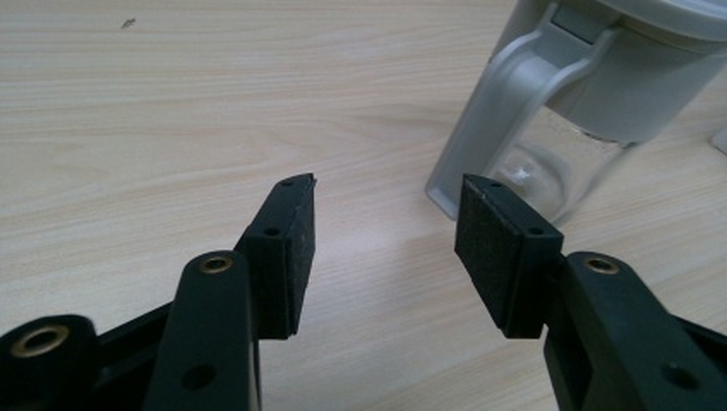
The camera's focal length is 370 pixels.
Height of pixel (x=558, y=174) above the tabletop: 1.5 inches.
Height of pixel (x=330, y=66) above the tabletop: 0.0 inches.
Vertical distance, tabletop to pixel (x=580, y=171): 1.8 inches.
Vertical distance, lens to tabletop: 5.6 inches.
